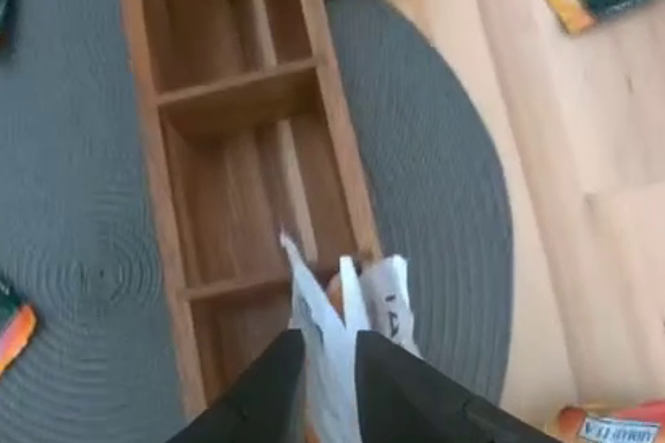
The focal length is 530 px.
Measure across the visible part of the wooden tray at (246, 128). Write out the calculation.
Physical size ≈ 7.8 cm
Edges: (151, 194), (359, 161)
Size in pixels = √((359 − 151)² + (194 − 161)²) = 211 px
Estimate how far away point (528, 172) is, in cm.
23.1
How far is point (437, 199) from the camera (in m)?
0.23
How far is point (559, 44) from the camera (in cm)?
23.9
